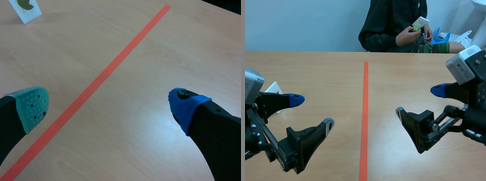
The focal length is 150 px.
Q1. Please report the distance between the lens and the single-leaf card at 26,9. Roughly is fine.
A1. 16 inches.

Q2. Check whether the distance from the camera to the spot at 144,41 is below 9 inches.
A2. Nope.

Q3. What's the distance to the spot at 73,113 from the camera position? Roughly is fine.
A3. 12 inches.

